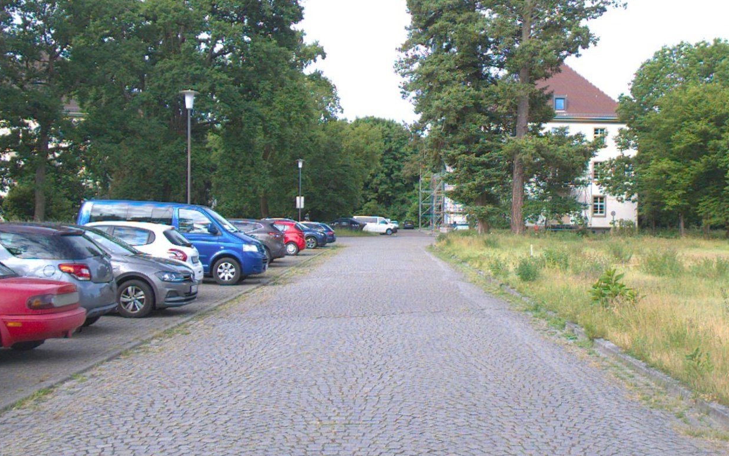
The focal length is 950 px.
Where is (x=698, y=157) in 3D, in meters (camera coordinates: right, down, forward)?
(24.63, -4.93, 68.57)

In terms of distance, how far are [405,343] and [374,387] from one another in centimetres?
313

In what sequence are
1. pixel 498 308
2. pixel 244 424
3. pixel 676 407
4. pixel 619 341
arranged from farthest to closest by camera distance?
pixel 498 308 > pixel 619 341 > pixel 676 407 > pixel 244 424

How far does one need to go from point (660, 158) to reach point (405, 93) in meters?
19.9

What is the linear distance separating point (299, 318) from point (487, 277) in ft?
37.0

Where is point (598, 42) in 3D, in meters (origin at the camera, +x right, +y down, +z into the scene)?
(15.26, -11.53, 60.92)

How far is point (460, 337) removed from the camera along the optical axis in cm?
1276

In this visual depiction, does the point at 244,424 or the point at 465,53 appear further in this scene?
the point at 465,53

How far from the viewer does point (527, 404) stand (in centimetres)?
803

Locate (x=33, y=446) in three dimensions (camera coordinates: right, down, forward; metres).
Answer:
(-2.32, 1.46, 6.82)

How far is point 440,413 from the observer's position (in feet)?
25.1

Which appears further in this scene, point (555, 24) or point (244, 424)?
point (555, 24)

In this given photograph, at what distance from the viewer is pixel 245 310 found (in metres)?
17.1

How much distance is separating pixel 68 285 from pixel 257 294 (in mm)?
10737

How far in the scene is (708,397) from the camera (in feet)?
26.9

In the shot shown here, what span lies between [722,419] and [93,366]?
6641 mm

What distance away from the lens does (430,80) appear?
2531 inches

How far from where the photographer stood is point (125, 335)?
13.6 m

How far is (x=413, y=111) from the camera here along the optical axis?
67338 millimetres

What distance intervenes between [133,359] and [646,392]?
19.8ft

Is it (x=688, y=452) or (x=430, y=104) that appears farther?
(x=430, y=104)

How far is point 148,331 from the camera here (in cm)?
1399

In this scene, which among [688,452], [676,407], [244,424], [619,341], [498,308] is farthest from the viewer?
[498,308]
